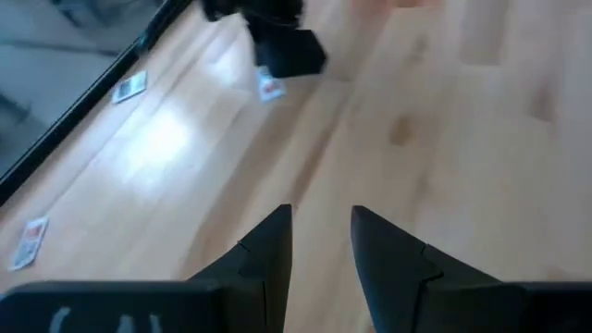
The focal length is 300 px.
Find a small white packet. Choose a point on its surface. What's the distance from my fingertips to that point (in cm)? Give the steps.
Where the fingertips would meet: at (326, 221), depth ≈ 11.0 cm
Small white packet: at (35, 227), depth ≈ 36.2 cm
Forward = object depth − fingertip depth = 36.2 − 11.0 = 25.2 cm
Right of the fingertips ≈ -33.1 cm
Down from the fingertips ≈ 5.1 cm
Total distance = √(forward² + right² + down²) = √(25.2² + (-33.1)² + 5.1²) = 41.9 cm
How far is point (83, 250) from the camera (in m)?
0.32
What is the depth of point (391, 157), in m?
0.28
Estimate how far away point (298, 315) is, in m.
0.23
